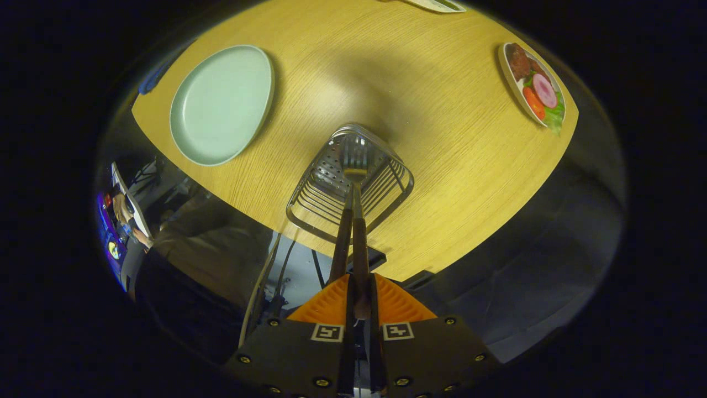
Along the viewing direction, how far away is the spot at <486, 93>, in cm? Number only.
14.7
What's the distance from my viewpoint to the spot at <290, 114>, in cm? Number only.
18.2
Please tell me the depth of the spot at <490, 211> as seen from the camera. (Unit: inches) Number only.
10.4
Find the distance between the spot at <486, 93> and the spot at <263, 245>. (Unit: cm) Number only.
68.0
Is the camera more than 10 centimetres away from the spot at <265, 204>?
Yes
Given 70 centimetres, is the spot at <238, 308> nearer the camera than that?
Yes
